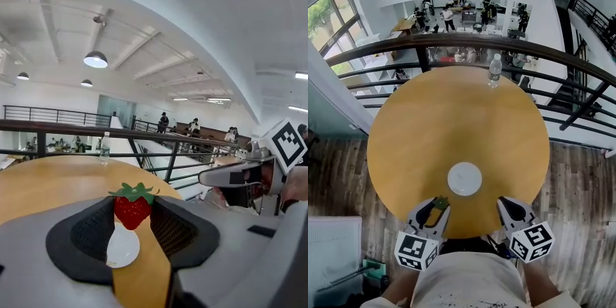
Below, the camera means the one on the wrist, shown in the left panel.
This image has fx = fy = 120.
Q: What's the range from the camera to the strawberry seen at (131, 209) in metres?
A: about 0.10 m
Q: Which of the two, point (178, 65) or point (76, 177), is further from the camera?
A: point (178, 65)
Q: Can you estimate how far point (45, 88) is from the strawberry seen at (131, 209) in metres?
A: about 6.68 m
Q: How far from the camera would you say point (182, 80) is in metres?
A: about 5.01 m
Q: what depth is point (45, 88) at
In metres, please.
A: about 3.39 m
